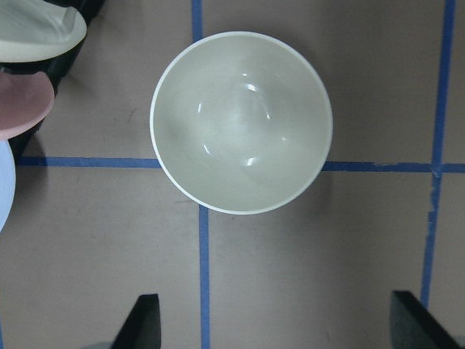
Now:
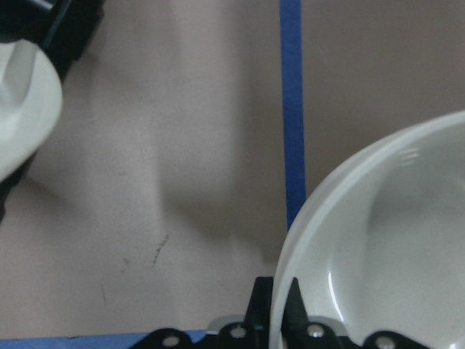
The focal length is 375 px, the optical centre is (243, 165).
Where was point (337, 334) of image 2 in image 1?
on the gripper
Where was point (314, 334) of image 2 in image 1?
on the gripper
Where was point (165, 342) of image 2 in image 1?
on the gripper
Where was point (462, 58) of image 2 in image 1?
[334, 49]
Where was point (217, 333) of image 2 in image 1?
on the gripper
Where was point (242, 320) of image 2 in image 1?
on the gripper
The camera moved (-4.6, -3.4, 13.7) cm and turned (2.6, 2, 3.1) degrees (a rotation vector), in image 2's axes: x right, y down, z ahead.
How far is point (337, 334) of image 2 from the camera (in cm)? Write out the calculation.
In image 1: it moves with the camera, so can't triangulate
Depth by eye ≈ 11.6 cm
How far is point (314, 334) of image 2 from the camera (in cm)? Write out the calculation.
In image 1: it moves with the camera, so can't triangulate
Depth by eye ≈ 11.1 cm
